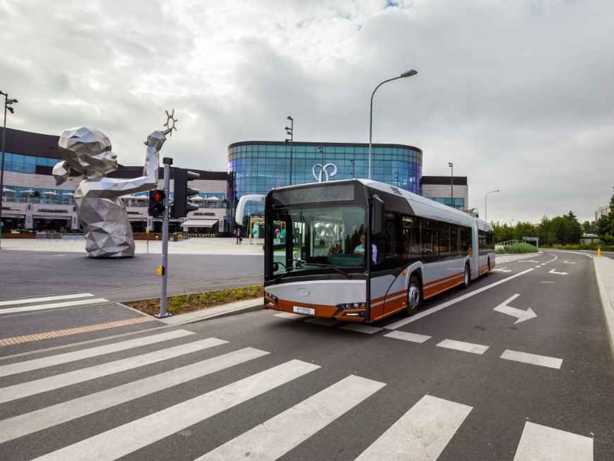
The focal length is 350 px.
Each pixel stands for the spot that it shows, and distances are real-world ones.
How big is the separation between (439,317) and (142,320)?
6.43m

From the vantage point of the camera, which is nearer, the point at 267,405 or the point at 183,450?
the point at 183,450

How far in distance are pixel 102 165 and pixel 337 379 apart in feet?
67.4

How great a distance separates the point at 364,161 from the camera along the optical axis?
68.8 metres

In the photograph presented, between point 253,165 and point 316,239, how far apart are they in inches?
2548

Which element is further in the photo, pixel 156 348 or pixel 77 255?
pixel 77 255

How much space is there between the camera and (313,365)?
4.86 meters

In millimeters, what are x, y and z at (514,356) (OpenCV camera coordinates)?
(3181, 1919, 5330)

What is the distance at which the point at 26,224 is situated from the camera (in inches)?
2469

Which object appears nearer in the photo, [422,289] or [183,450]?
[183,450]

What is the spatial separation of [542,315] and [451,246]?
313cm

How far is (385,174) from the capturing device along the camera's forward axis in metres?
68.7

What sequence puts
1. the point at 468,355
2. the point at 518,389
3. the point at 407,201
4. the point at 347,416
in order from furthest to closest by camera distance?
the point at 407,201 → the point at 468,355 → the point at 518,389 → the point at 347,416

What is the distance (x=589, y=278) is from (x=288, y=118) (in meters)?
25.7

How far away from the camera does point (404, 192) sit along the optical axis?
8101 mm

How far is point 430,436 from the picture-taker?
3116 mm

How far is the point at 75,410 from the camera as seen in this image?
141 inches

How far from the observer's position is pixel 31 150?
65.9 meters

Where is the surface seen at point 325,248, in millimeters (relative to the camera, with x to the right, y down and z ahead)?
(351, 339, 6714)

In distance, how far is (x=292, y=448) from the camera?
9.58ft

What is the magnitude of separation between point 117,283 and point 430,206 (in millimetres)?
10422

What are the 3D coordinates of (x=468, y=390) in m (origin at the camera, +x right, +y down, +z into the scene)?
(1.90, 1.87, 4.09)

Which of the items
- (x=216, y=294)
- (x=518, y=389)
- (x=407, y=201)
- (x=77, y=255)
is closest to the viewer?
(x=518, y=389)
